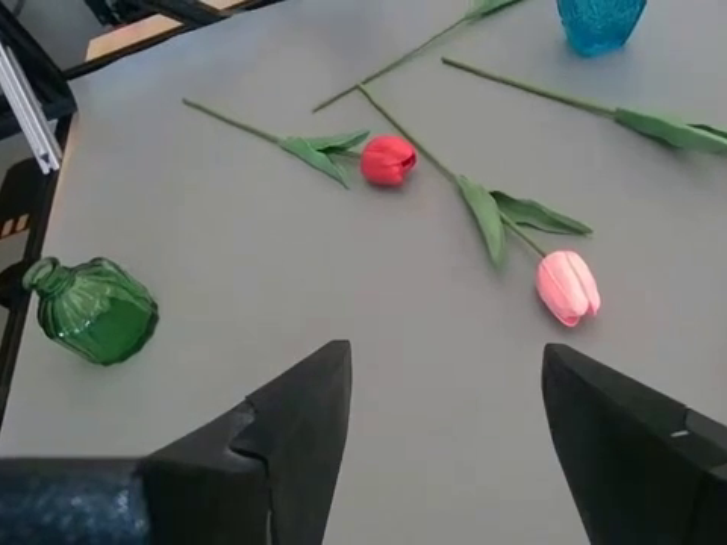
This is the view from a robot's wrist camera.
distance from camera to the surface at x=134, y=259:
0.443m
the surface at x=226, y=214 or the surface at x=79, y=102 farther away:
the surface at x=79, y=102
range to the surface at x=518, y=217:
0.343m
depth to the surface at x=271, y=34:
0.600m
